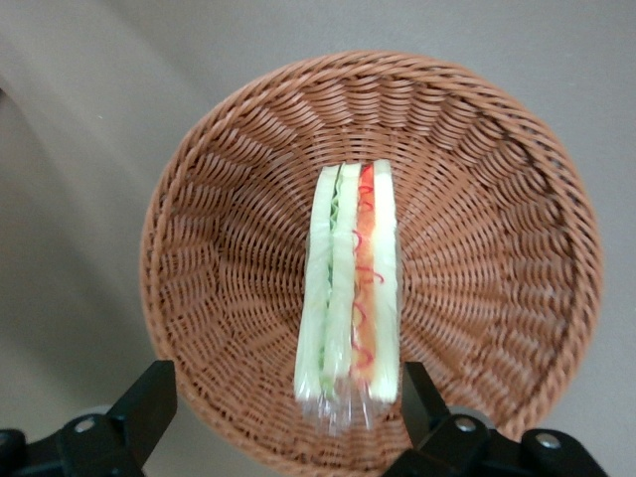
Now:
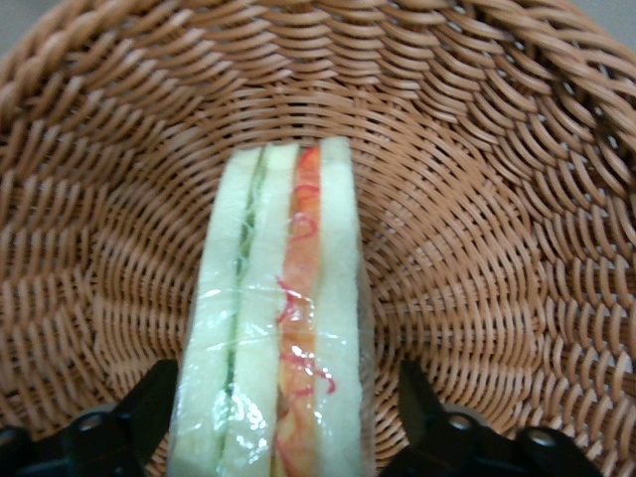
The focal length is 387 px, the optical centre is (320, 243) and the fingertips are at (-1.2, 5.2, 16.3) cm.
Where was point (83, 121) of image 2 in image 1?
[232, 152]
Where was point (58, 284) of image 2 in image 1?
[201, 251]
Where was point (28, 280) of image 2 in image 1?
[189, 248]
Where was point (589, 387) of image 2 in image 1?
[531, 308]
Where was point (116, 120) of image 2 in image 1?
[248, 150]
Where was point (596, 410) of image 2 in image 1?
[535, 322]
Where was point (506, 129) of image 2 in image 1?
[480, 155]
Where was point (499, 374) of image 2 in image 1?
[479, 305]
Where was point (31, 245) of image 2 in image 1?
[192, 227]
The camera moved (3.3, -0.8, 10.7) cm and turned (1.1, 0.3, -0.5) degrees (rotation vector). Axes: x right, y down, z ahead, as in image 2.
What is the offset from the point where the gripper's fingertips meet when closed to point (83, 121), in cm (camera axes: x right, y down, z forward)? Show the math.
Match in image 1: (232, 152)
Lens distortion: small
Corrected for the turn = (232, 152) rotated by (-1.1, -0.3, 0.5) degrees = (231, 159)
Disparity in x = 231 - 83 = 148 px
Pixels from centre = 231 - 320 = -89 px
Depth = (focal length * move right - pixels from centre * move ahead) / disparity = (387 * 3.3 - (-89) * 10.7) / 148 = (1277.1 - (-952.3)) / 148 = 2229.4 / 148 = 15.1 cm
Right of the camera = (x - centre x) * depth / focal length = (83 - 320) * 15.1 / 387 = -9.2 cm
Down from the camera = (y - centre y) * depth / focal length = (121 - 243) * 15.1 / 387 = -4.8 cm
From the fingertips = (right, down, depth) - fingertips = (-9.2, -4.8, 15.1) - (-1.2, 5.2, 16.3) = (-8.0, -10.0, -1.2) cm
Is that point where the fingertips would close? no
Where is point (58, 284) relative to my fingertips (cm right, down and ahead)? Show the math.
Match in image 1: (201, 251)
Lens distortion: small
Corrected for the turn = (201, 251) rotated by (-1.1, -0.3, 0.5) degrees = (199, 257)
Disparity in x = 199 - 58 = 141 px
Pixels from centre = 199 - 320 = -121 px
Depth = (focal length * move right - pixels from centre * move ahead) / disparity = (387 * 3.3 - (-121) * 10.7) / 141 = (1277.1 - (-1294.7)) / 141 = 2571.8 / 141 = 18.2 cm
Right of the camera ~ -12.5 cm
Down from the camera ~ 1.9 cm
From the fingertips = (right, down, depth) - fingertips = (-12.5, 1.9, 18.2) - (-1.2, 5.2, 16.3) = (-11.3, -3.3, 1.9) cm
Is that point where the fingertips would close? no
